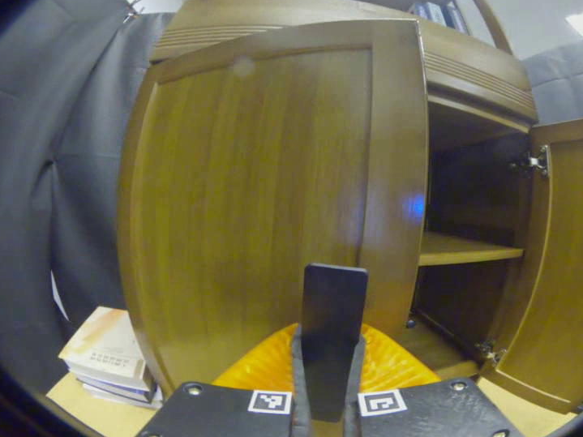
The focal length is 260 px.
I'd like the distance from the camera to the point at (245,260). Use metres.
~0.171 m.
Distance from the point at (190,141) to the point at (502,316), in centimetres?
~54.0 cm.
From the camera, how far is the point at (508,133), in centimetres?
~29.8 cm.
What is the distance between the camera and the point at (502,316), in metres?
~0.316 m.
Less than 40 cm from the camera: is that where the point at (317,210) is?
Yes.
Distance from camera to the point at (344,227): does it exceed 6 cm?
Yes.
